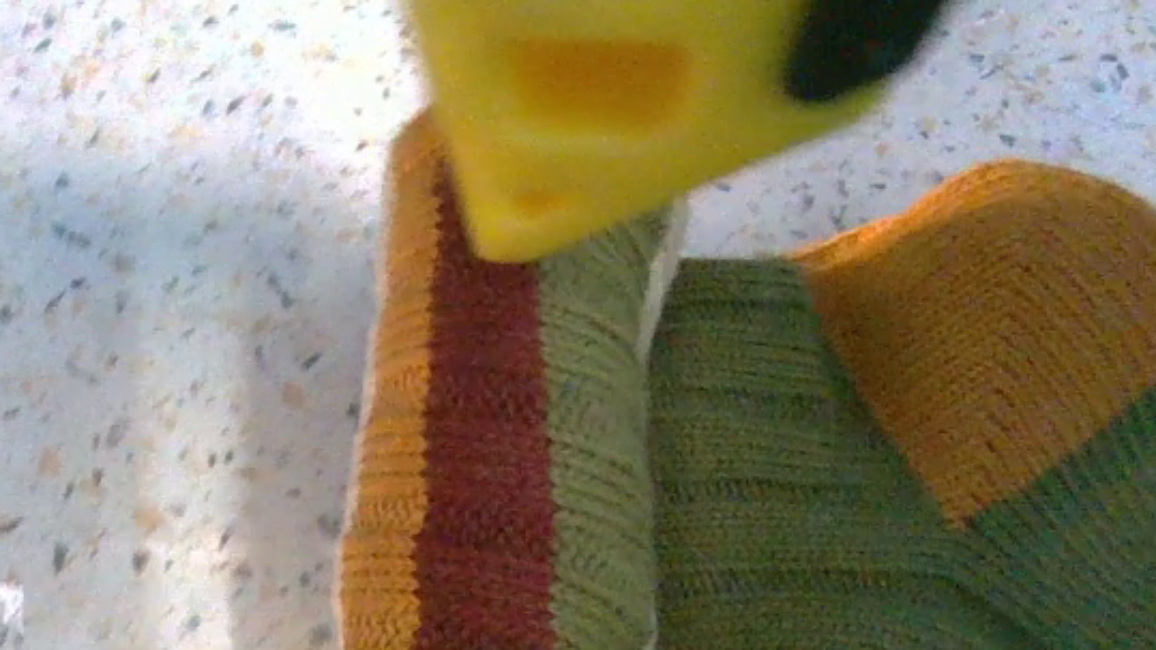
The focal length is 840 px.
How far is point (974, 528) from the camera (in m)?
0.105
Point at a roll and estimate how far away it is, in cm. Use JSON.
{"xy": [479, 498], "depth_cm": 7.4}
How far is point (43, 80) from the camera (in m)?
0.138
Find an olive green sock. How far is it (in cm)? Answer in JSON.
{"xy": [801, 627], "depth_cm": 10.3}
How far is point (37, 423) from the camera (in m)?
0.119
